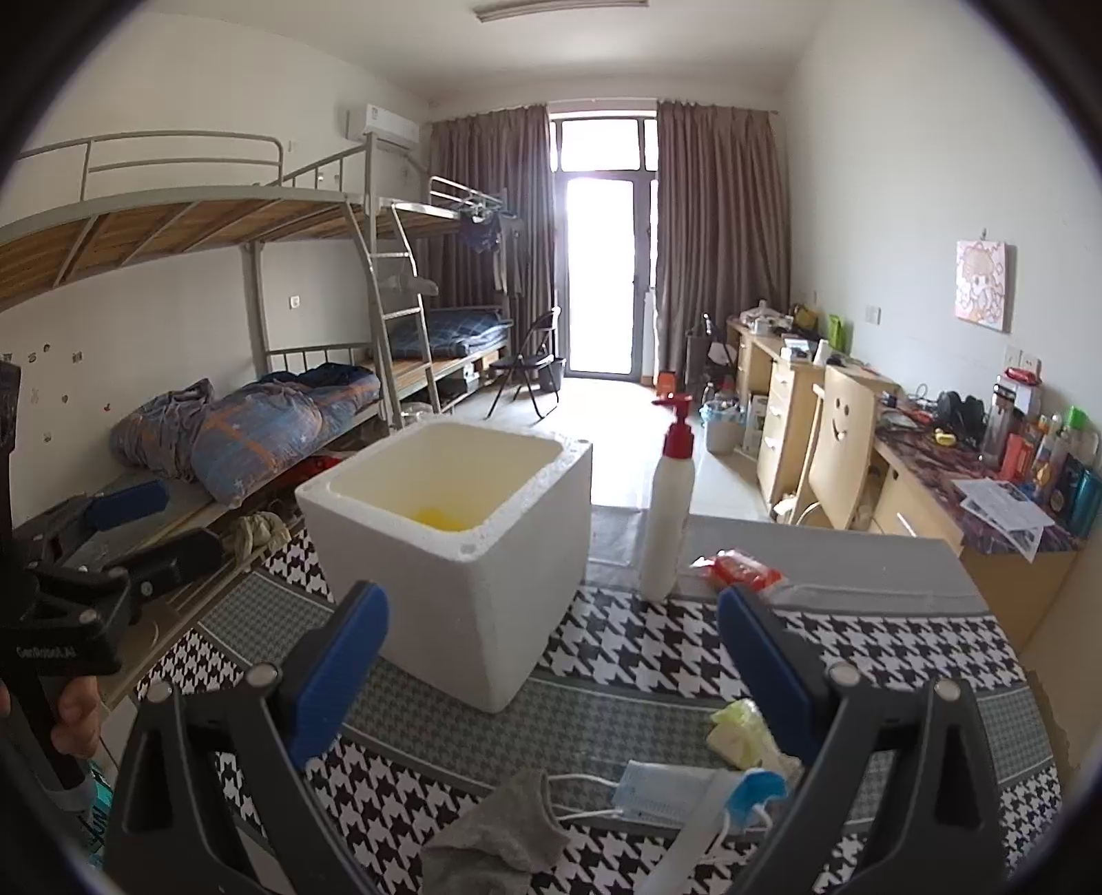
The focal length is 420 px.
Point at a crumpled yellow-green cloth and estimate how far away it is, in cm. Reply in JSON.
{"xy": [740, 734], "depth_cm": 23.9}
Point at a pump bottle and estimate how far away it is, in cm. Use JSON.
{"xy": [667, 510], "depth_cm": 36.0}
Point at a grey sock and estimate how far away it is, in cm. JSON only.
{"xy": [503, 827], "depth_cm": 19.1}
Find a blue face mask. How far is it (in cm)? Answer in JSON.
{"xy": [660, 799], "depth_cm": 21.0}
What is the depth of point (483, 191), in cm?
332.0
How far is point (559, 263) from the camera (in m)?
3.57
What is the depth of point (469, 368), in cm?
325.9
